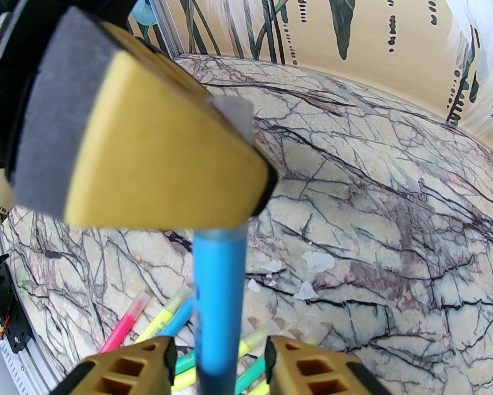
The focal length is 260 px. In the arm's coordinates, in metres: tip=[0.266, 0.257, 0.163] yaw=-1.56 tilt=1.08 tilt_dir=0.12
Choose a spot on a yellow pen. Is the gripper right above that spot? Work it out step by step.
Yellow pen: pixel (185, 379)
Going straight down, the gripper lands at: (227, 328)
Gap right in the picture ~ -0.072 m
Gap up in the picture ~ -0.040 m
Picture right, in the arm's axes = (cos(yaw), sin(yaw)) = (cos(-1.56), sin(-1.56)) = (0.011, -1.000)
Picture up, in the arm's axes = (-sin(yaw), cos(yaw)) = (1.000, 0.011)
Move = gap right * picture right + gap up * picture up = -0.072 * (0.011, -1.000) + (-0.040) * (1.000, 0.011) = (-0.041, 0.072) m
Goal = tip + move = (0.266, 0.257) + (-0.041, 0.072) = (0.225, 0.329) m
Length of the move = sqrt((-0.041)**2 + 0.072**2) = 0.083 m
Lined up (within 0.02 m)? 0.083 >= 0.02, so no
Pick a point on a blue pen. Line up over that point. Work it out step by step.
Blue pen: pixel (183, 314)
Going straight down, the gripper lands at: (227, 328)
Gap right in the picture ~ -0.077 m
Gap up in the picture ~ 0.031 m
Picture right, in the arm's axes = (cos(yaw), sin(yaw)) = (cos(-1.56), sin(-1.56)) = (0.011, -1.000)
Picture up, in the arm's axes = (-sin(yaw), cos(yaw)) = (1.000, 0.011)
Move = gap right * picture right + gap up * picture up = -0.077 * (0.011, -1.000) + 0.031 * (1.000, 0.011) = (0.030, 0.077) m
Goal = tip + move = (0.266, 0.257) + (0.030, 0.077) = (0.296, 0.334) m
Length of the move = sqrt(0.030**2 + 0.077**2) = 0.083 m
Already lined up (within 0.02 m)? 0.083 >= 0.02, so no
